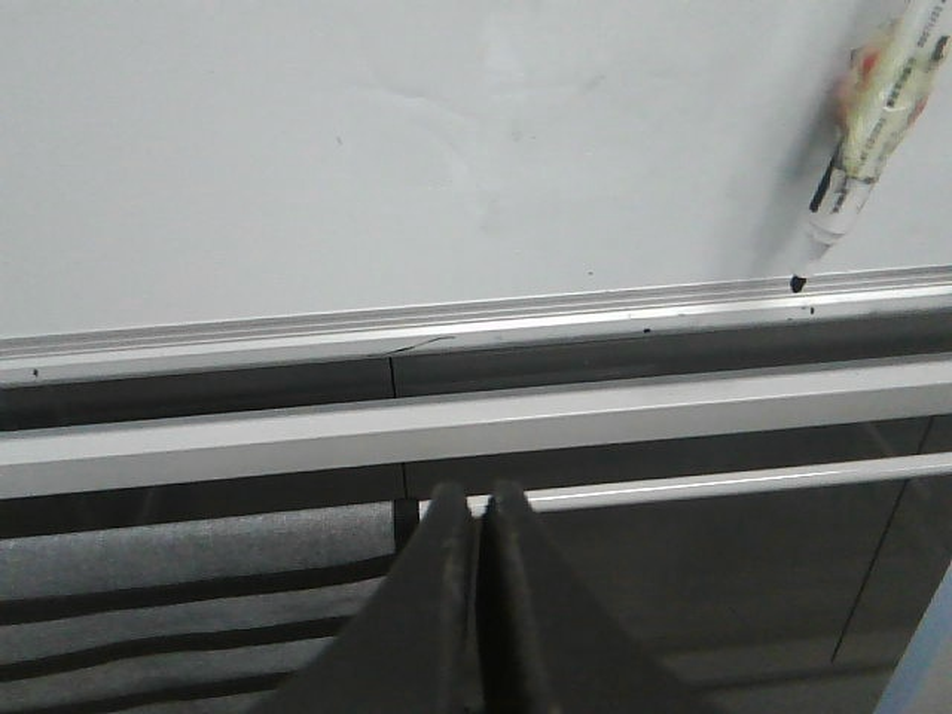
### If you faced the camera, which of your ears, left or right, would be farther from the whiteboard at (x=229, y=159)?
left

### Splitting the image down the middle, would the left piece hold less or more of the whiteboard at (x=229, y=159) than the right piece?
more

### Which answer, left or right, is the true side of the gripper where the marker at (x=887, y=88) sits in the camera view?
right

